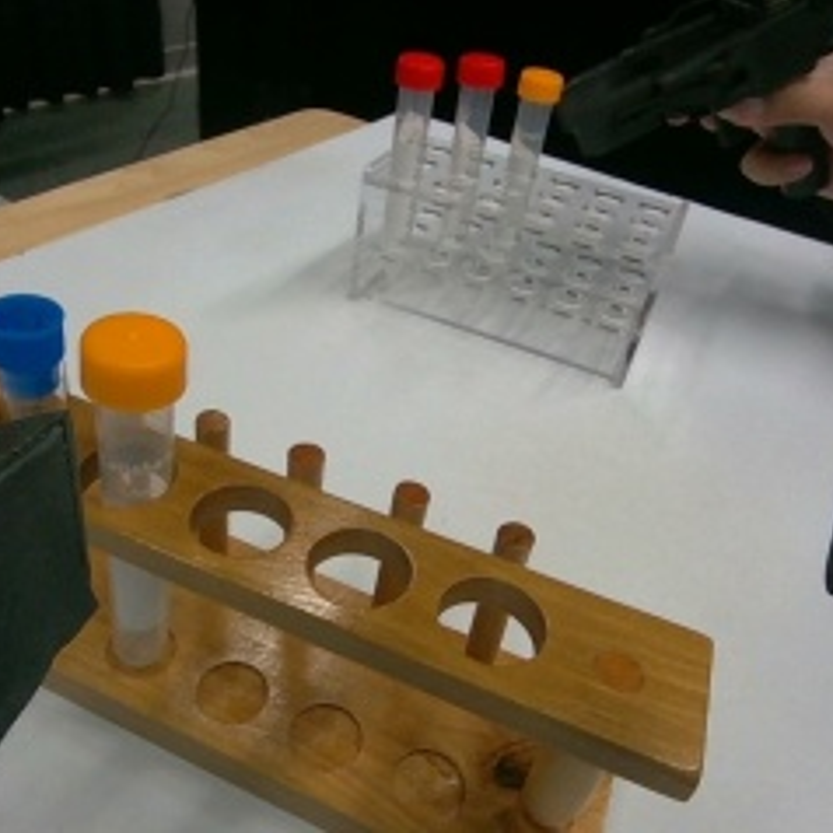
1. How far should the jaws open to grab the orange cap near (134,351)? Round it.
2 centimetres.
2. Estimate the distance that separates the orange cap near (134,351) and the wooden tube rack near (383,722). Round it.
13 centimetres.
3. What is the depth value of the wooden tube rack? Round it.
21 centimetres.
